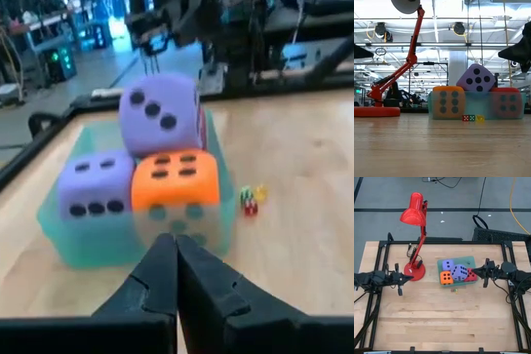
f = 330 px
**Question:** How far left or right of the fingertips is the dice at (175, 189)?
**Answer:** Roughly 0.017 m right.

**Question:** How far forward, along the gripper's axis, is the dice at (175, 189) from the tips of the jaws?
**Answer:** 0.174 m from the fingertips.

